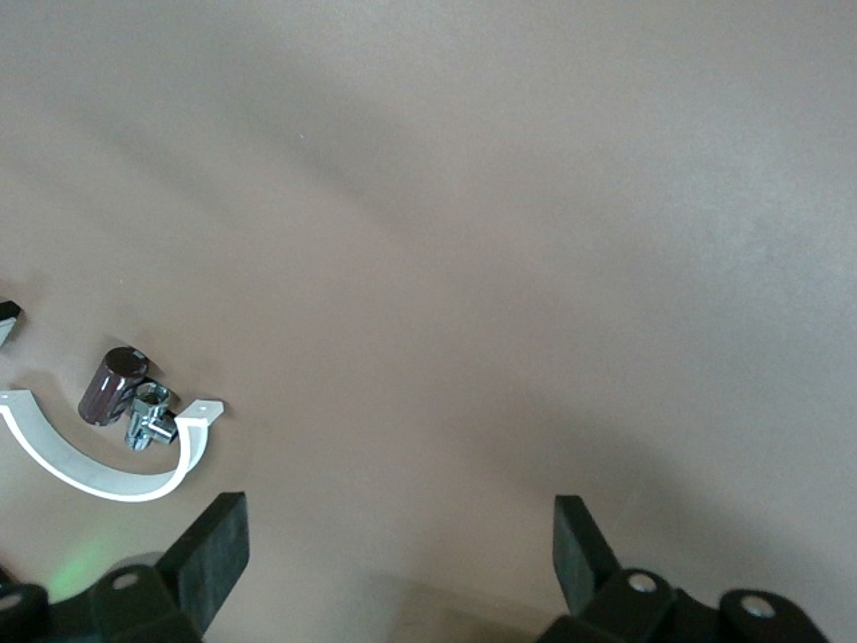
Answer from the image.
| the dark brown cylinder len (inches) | 2.6 |
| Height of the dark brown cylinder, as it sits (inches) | 1.1 |
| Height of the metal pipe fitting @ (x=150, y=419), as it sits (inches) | 0.8 |
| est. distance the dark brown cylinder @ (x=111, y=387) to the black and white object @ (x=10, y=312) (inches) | 3.8 |
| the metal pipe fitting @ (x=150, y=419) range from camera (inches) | 15.4 |
